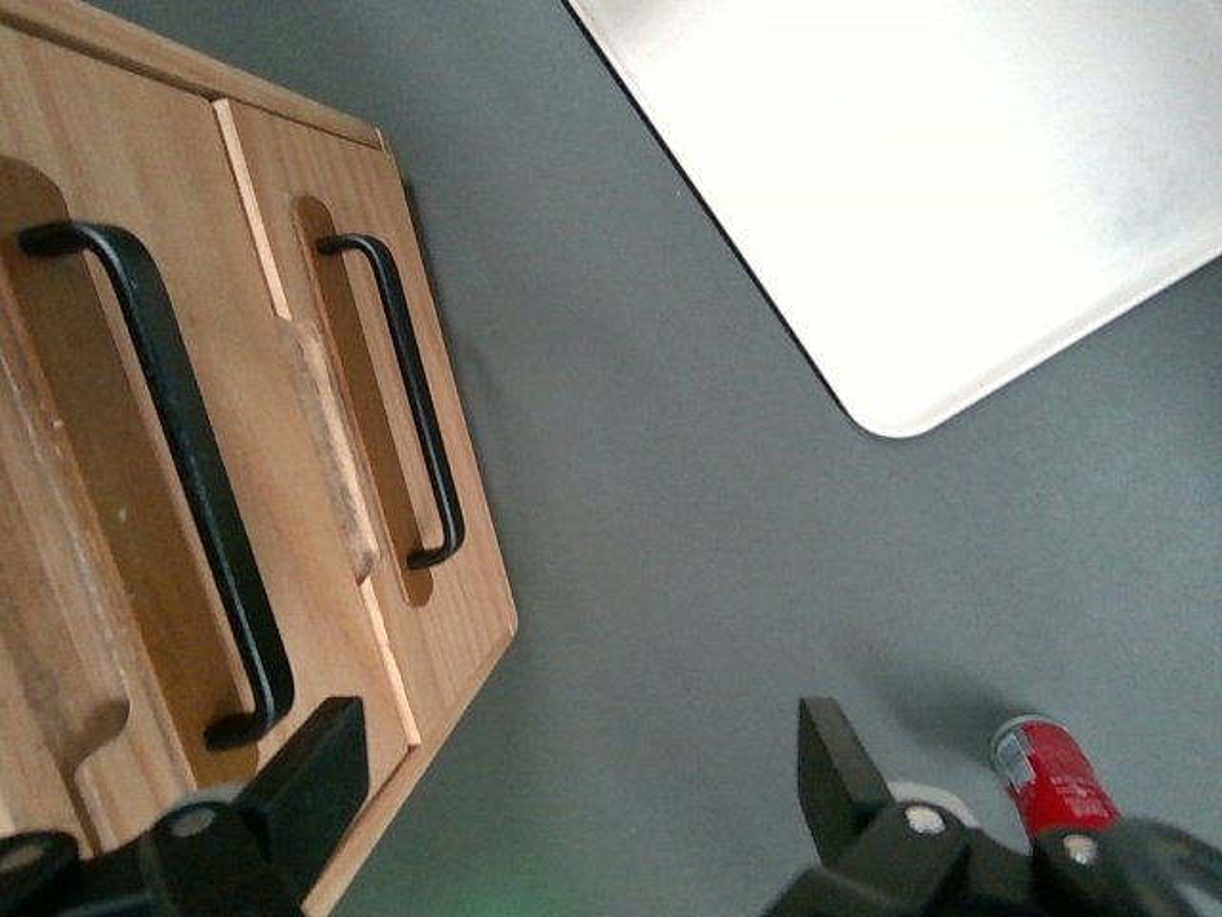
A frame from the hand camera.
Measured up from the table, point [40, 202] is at 0.269 metres.
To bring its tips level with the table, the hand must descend 0.329 metres.
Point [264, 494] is 0.212 metres above the table.
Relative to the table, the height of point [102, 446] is 0.279 metres.
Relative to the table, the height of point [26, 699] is 0.322 metres.
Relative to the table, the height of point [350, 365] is 0.133 metres.
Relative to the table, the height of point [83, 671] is 0.306 metres.
